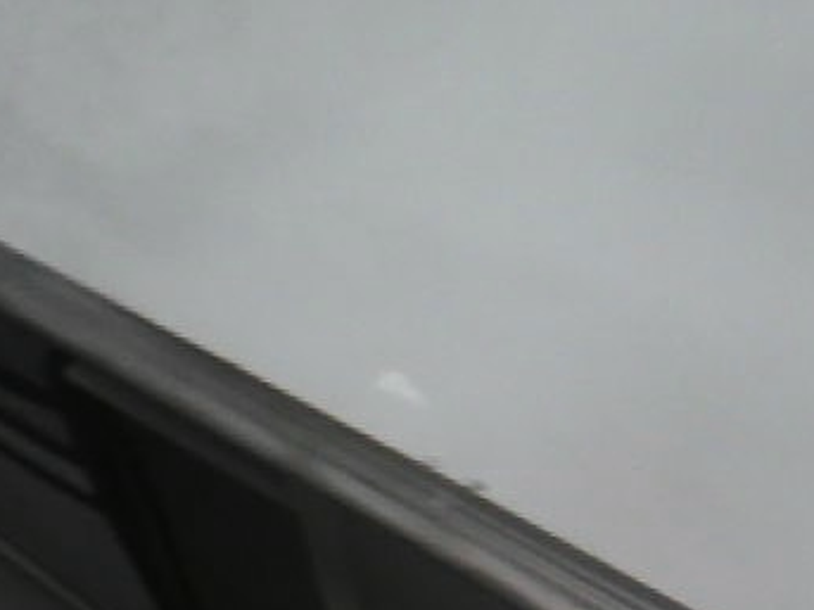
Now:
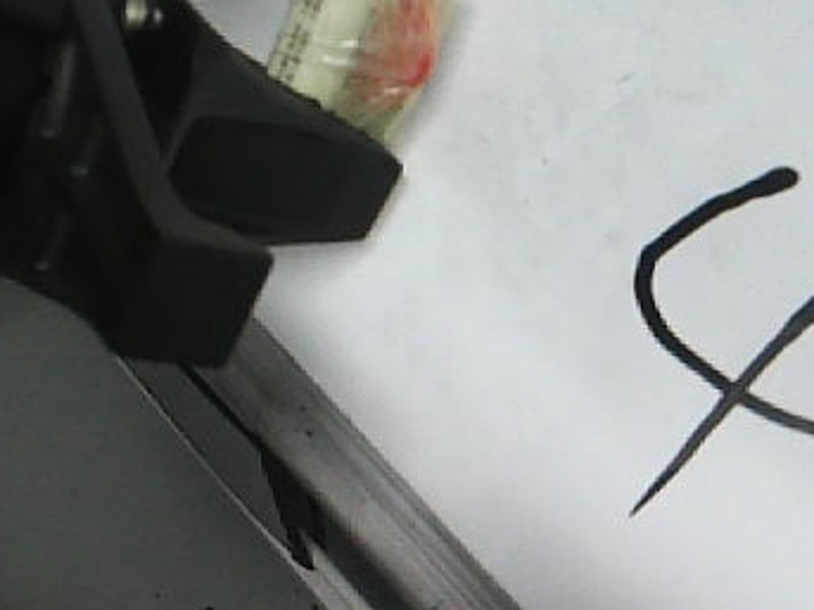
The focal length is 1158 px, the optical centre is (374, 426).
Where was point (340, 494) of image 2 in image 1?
[59, 318]
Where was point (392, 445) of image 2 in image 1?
[90, 267]
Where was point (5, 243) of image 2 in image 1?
moved
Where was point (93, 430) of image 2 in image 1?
out of view
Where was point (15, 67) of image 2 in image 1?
moved
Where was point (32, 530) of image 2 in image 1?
out of view
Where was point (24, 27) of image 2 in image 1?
moved
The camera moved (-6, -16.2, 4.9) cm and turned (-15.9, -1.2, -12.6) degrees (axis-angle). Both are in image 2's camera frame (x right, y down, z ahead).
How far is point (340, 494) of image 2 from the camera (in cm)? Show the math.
Match in image 1: (59, 318)
Lens distortion: small
Without the rotation = (59, 318) rotated by (15.9, 1.2, 12.6) degrees = (132, -90)
Shift in y = -90 - 494 = -584 px
Pixels from centre = -90 - 426 = -516 px
Depth = (focal length * move down - pixels from centre * move ahead) / shift = (1158 * (-16.2) - (-516) * 4.9) / (-584) = (-18759.6 - (-2528.4)) / (-584) = -16231.2 / (-584) = 27.8 cm
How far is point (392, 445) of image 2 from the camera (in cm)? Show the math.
Match in image 1: (90, 267)
Lens distortion: small
Without the rotation = (90, 267) rotated by (15.9, 1.2, 12.6) degrees = (174, -142)
Shift in y = -142 - 445 = -587 px
Pixels from centre = -142 - 426 = -568 px
Depth = (focal length * move down - pixels from centre * move ahead) / shift = (1158 * (-16.2) - (-568) * 4.9) / (-587) = (-18759.6 - (-2783.2)) / (-587) = -15976.4 / (-587) = 27.2 cm
